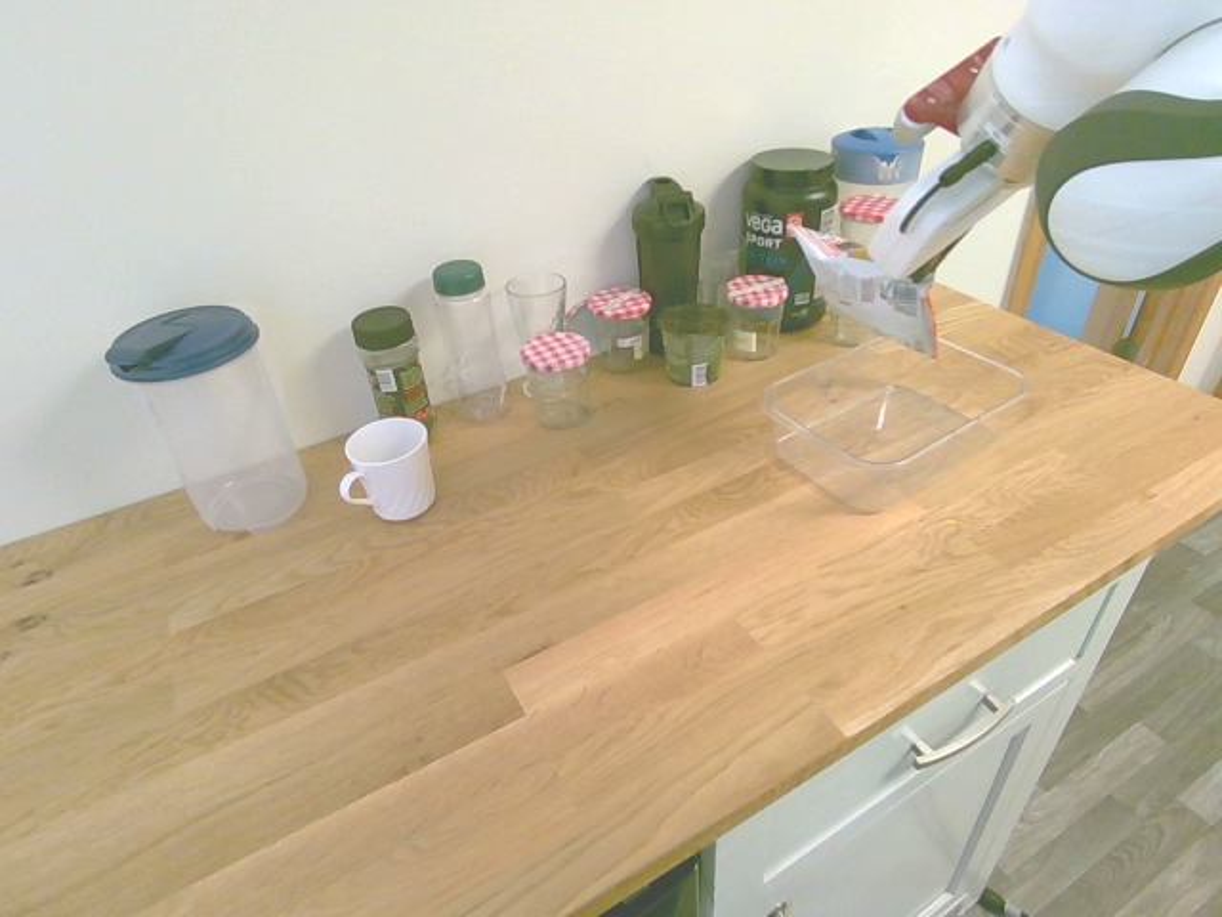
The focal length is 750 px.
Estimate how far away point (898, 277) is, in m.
0.54
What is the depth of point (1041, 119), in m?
0.44
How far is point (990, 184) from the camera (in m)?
0.49
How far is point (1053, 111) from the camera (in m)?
0.44
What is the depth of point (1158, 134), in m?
0.33
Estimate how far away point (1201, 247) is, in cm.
34.0
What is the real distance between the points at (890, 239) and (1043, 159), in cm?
14.0
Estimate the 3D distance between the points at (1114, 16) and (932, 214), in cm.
13.5
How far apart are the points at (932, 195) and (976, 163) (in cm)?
3.7
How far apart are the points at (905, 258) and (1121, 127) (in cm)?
18.3
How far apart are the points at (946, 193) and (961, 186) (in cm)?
1.5
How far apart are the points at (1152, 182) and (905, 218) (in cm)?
16.8
